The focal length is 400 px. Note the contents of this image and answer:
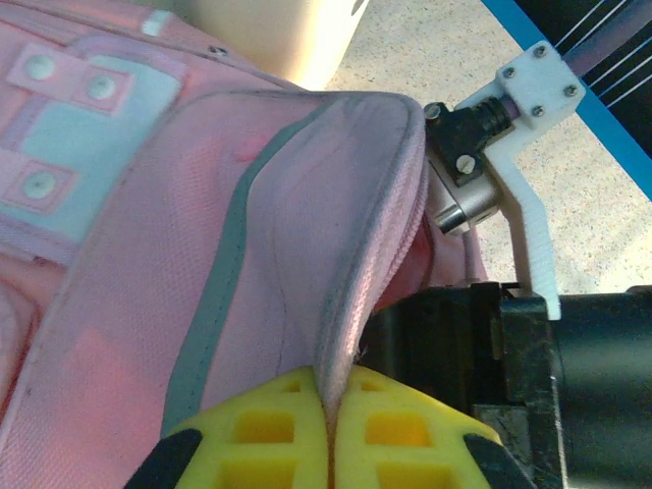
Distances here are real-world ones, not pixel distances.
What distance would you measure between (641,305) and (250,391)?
0.110 m

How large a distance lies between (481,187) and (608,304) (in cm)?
4.9

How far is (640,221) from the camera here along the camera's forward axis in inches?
18.20

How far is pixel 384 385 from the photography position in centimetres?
8.0

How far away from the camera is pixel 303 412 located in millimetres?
70

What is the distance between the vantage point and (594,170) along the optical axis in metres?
0.471

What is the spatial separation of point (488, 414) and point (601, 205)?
1.528ft

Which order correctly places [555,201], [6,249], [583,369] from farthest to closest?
1. [555,201]
2. [6,249]
3. [583,369]

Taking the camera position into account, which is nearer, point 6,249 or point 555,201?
point 6,249

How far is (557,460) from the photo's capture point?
0.082 metres

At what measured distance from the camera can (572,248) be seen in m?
0.417

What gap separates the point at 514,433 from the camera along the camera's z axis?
0.086m

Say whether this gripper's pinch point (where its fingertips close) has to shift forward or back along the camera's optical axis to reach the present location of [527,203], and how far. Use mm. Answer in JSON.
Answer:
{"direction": "forward", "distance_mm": 21}

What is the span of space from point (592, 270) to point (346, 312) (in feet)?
1.421

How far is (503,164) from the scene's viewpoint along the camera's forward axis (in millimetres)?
117

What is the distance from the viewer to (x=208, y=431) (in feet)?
0.208

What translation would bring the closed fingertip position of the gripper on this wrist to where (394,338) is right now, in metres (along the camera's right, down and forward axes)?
(0.019, -0.006, 0.024)

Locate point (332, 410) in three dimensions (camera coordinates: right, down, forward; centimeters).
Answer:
(0.1, 3.2, 7.5)

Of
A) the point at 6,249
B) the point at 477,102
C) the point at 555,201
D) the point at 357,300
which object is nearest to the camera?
the point at 357,300

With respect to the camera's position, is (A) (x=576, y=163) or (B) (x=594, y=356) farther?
(A) (x=576, y=163)

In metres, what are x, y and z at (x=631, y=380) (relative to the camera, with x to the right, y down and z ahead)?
(0.077, 0.034, 0.099)

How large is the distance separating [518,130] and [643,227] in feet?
1.522

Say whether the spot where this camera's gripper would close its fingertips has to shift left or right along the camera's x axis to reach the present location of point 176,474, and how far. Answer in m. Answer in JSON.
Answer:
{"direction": "left", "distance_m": 0.022}

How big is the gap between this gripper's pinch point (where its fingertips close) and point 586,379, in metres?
0.067

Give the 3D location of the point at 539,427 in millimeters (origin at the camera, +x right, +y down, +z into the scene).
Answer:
(46, 39, 84)

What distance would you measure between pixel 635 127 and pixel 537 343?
23.63 inches

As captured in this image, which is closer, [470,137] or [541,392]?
[541,392]
